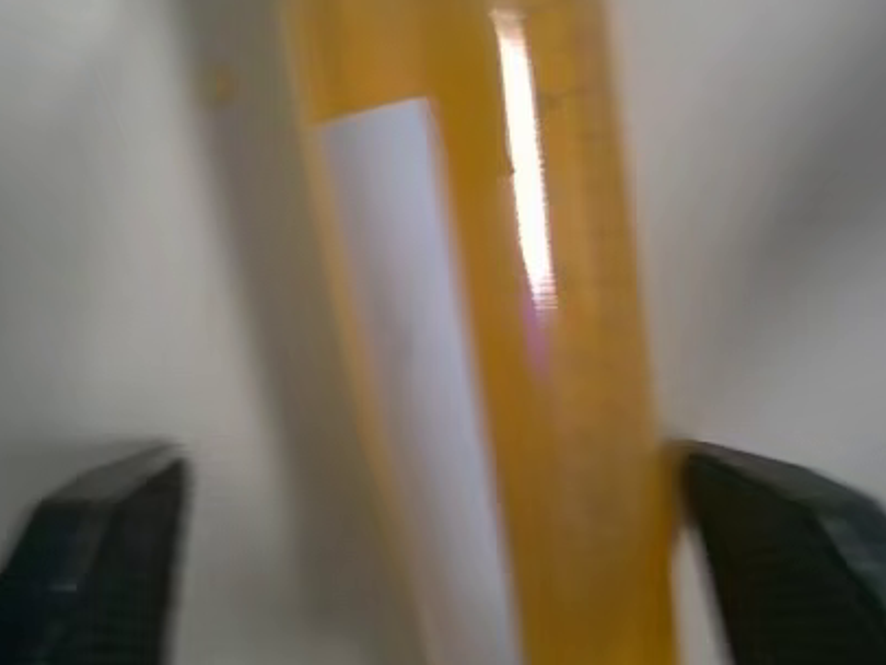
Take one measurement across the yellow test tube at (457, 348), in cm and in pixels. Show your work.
Physical size ≈ 3.1 cm
Opposite edges: (353, 363), (643, 322)
Apparent size = sqrt((643 - 353)^2 + (363 - 322)^2) = 293 px
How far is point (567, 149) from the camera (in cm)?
8.0
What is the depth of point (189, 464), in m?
0.107
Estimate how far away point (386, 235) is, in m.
0.080
